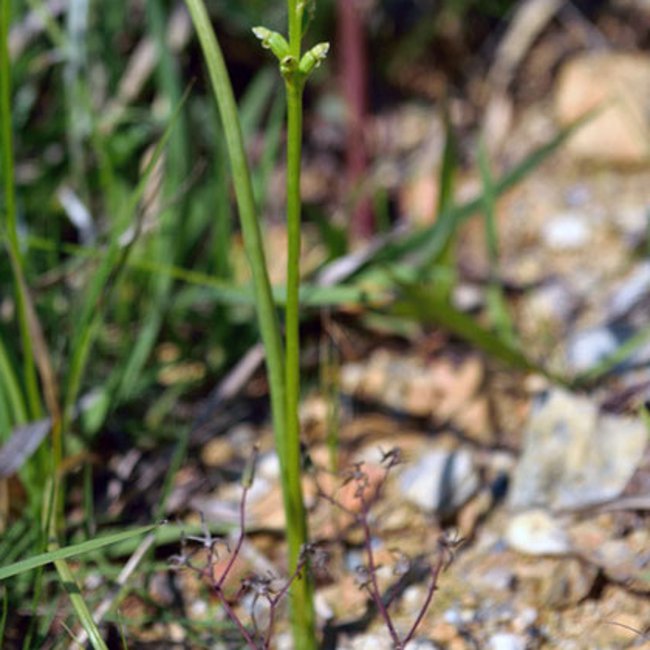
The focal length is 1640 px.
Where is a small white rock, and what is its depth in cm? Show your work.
Location: (440, 480)
Endpoints: (403, 492), (475, 469)
Size in pixels = sqrt((475 - 403)^2 + (492 - 469)^2) = 76 px
Actual size ≈ 1.8 cm
Depth = focal length * actual size / size in pixels = 1640 * 1.8 / 76 = 38.8 cm
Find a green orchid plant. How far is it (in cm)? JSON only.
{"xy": [291, 62], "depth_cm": 29.4}
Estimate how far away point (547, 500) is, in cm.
39.0
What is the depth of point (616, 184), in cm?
52.3
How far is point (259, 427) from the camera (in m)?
0.43
